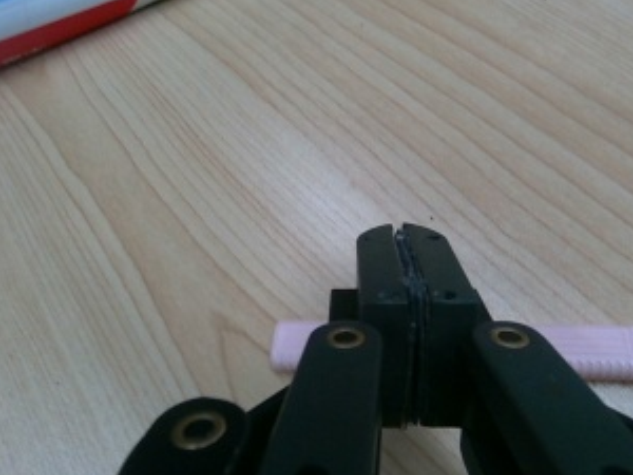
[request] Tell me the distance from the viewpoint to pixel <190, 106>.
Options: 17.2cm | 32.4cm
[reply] 17.2cm
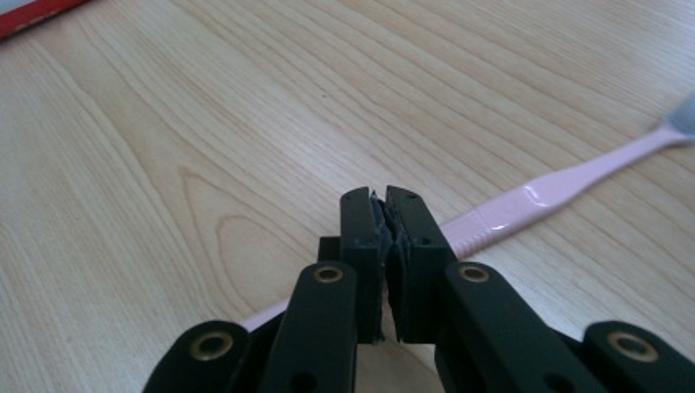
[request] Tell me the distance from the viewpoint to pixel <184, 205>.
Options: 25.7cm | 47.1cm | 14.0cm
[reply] 14.0cm
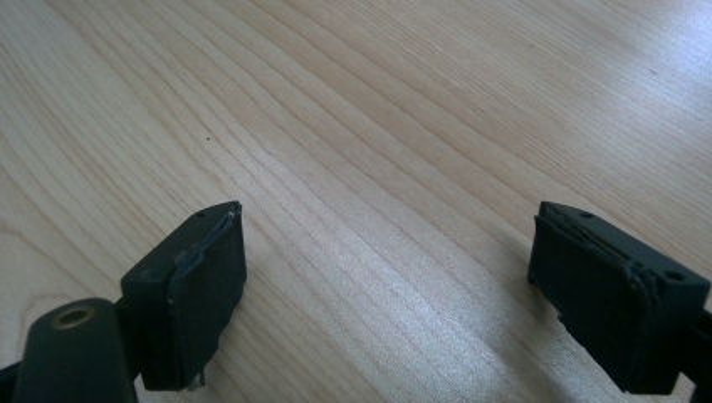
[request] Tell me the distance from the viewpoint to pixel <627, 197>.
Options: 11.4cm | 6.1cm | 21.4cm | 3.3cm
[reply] 11.4cm
